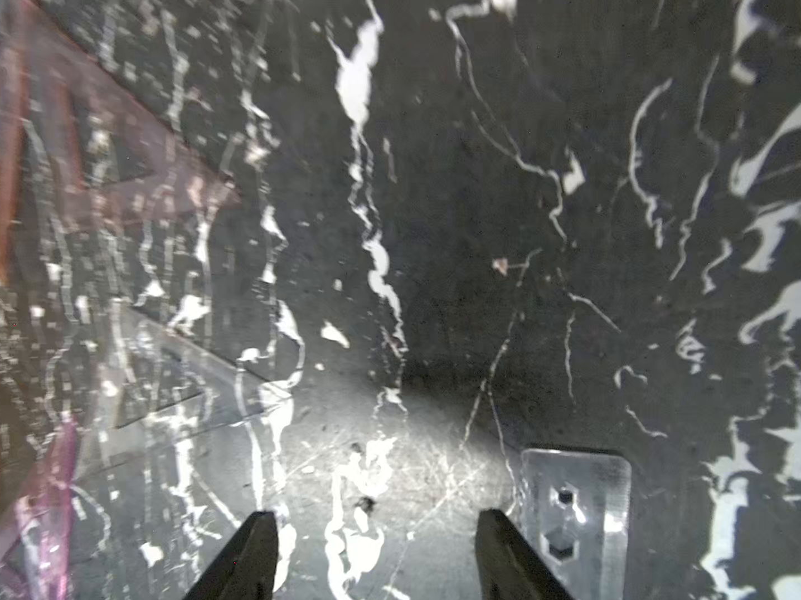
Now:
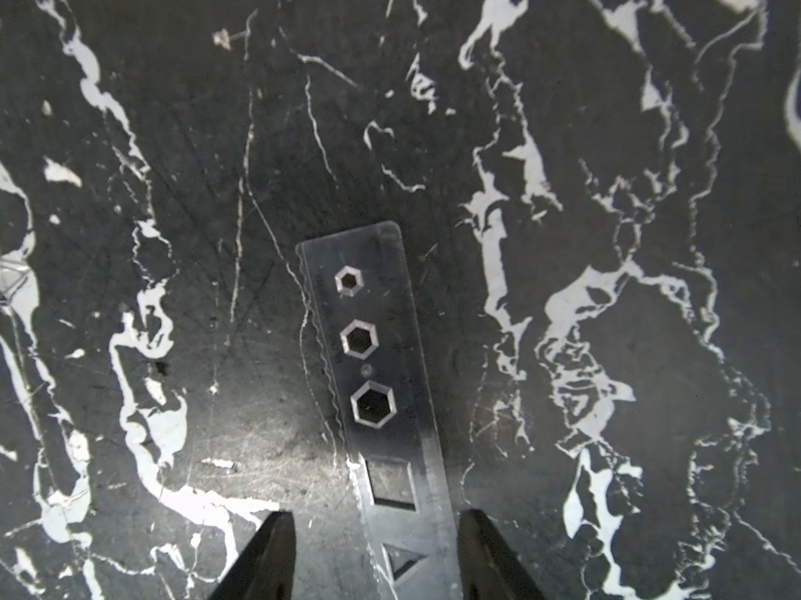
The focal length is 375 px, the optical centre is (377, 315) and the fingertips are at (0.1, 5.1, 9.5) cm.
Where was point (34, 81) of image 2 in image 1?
[333, 263]
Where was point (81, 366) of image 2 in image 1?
[307, 479]
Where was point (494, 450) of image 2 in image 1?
out of view
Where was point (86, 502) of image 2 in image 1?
[281, 579]
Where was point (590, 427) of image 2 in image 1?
out of view
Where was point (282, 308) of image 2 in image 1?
[490, 493]
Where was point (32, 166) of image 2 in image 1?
[314, 324]
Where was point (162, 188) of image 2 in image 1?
[413, 368]
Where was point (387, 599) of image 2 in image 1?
out of view
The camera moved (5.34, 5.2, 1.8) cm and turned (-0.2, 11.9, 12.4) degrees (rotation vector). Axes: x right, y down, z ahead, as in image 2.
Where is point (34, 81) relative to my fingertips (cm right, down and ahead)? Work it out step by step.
Match in image 1: (333, 263)
Lens distortion: small
Without the rotation = (333, 263) rotated by (0.2, -11.9, -12.4) degrees = (240, 279)
Shift in x = 240 − 34 = 206 px
Pixels from centre = 240 − 377 = -137 px
Depth = (focal length × move right − pixels from centre × move ahead) ÷ shift = (375 × 5.34 − (-137) × 1.8) ÷ 206 = (2002.5 − (-246.6)) ÷ 206 = 2249.1 ÷ 206 = 10.9 cm
Right of the camera ≈ -10.0 cm
Down from the camera ≈ -6.4 cm
Offset = (right, down, depth) − fingertips = (-10.0, -6.4, 10.9) − (0.1, 5.1, 9.5) = (-10.1, -11.5, 1.4) cm
Between the fingers? no
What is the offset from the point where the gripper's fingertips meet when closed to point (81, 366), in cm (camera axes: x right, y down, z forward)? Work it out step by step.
Match in image 1: (307, 479)
Lens distortion: small
Without the rotation = (307, 479) rotated by (0.2, -11.9, -12.4) degrees = (263, 506)
Shift in x = 263 − 81 = 182 px
Pixels from centre = 263 − 377 = -114 px
Depth = (focal length × move right − pixels from centre × move ahead) ÷ shift = (375 × 5.34 − (-114) × 1.8) ÷ 182 = (2002.5 − (-205.2)) ÷ 182 = 2207.7 ÷ 182 = 12.1 cm
Right of the camera ≈ -9.6 cm
Down from the camera ≈ 1.5 cm
Offset = (right, down, depth) − fingertips = (-9.6, 1.5, 12.1) − (0.1, 5.1, 9.5) = (-9.7, -3.6, 2.6) cm
Between the fingers? no
